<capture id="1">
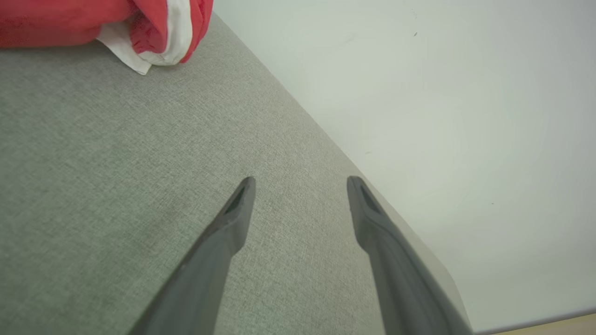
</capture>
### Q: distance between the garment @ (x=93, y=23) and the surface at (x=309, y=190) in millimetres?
About 231 mm.

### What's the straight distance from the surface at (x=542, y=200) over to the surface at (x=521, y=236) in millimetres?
Roughly 155 mm in a straight line.

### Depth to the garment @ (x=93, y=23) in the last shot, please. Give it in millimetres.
Close to 130 mm.

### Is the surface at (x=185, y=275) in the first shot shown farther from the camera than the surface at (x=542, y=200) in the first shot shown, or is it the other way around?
It would be the surface at (x=542, y=200) in the first shot shown.

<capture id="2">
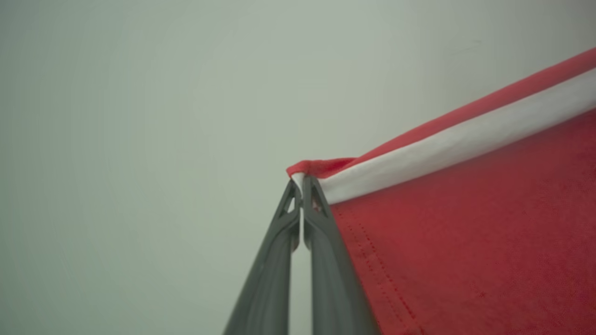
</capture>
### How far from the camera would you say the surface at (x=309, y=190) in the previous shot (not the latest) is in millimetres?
Roughly 278 mm from the viewpoint.

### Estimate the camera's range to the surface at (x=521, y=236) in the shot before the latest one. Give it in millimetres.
I'd say 737 mm.

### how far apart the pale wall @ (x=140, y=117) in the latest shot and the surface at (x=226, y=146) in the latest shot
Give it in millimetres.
It comes to 176 mm.

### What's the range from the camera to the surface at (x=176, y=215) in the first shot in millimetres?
The surface at (x=176, y=215) in the first shot sits about 155 mm away.

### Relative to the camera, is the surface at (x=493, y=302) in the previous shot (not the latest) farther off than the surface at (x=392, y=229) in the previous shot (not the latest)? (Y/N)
Y

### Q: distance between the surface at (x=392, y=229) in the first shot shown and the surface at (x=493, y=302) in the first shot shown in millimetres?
Around 1242 mm.

